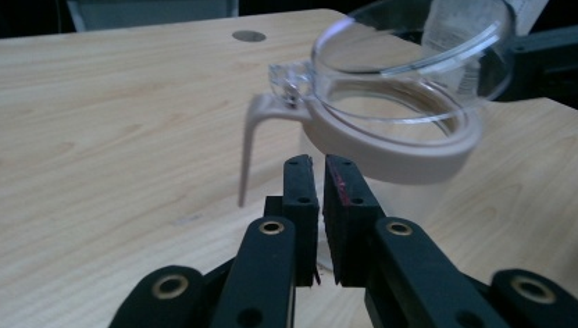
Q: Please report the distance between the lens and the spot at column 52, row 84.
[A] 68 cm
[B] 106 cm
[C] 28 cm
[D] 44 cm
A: [C] 28 cm
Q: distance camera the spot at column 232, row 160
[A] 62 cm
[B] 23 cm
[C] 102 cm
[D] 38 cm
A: [B] 23 cm
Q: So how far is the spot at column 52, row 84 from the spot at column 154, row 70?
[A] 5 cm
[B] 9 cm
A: [B] 9 cm
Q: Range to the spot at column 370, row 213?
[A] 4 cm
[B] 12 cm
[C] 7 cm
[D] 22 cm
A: [C] 7 cm
